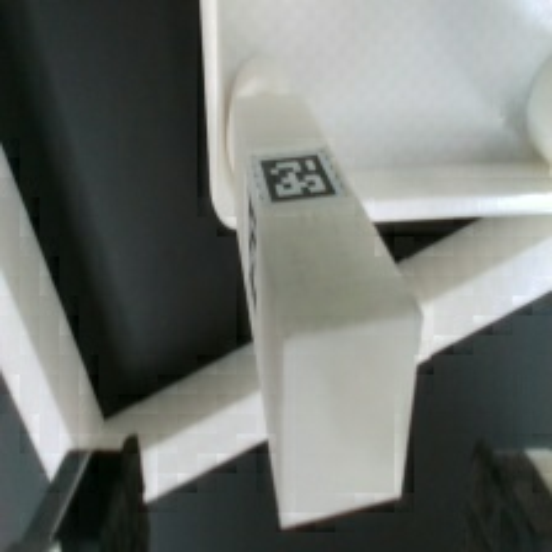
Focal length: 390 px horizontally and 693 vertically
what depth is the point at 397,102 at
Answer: 21.1 centimeters
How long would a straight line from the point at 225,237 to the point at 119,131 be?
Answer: 6.5 centimeters
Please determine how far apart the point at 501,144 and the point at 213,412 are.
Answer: 18.6 centimeters
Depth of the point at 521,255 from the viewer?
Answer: 21.2 centimeters
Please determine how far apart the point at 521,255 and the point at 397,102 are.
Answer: 8.2 centimeters
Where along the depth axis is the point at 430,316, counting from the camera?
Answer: 21.8 centimeters
